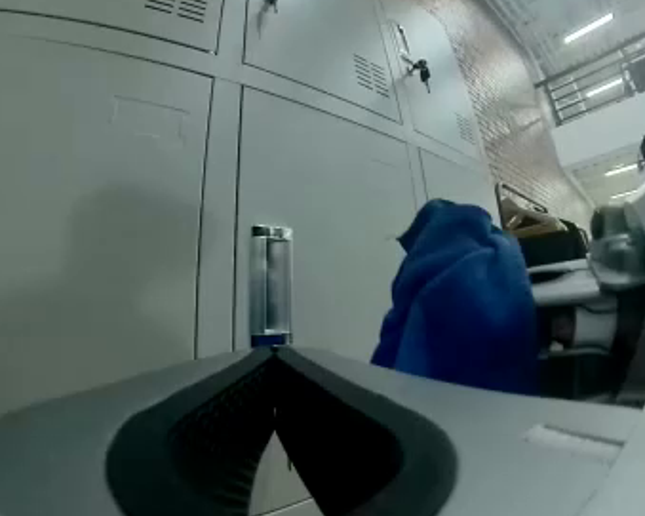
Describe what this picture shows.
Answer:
A black gripper is close to a grey locker with a shiny upright handle, with a blue cloth beside it and a bright indoor space behind.
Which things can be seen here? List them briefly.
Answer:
There are grey lockers with keys, a shiny metal handle, a bunched blue cloth, a brick wall, ceiling lights and black gripper fingers.
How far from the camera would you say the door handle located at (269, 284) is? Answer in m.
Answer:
It's 0.249 metres away.
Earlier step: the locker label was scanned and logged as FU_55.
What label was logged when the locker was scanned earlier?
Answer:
The locker label was logged as FU_55.
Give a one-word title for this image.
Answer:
Lockers
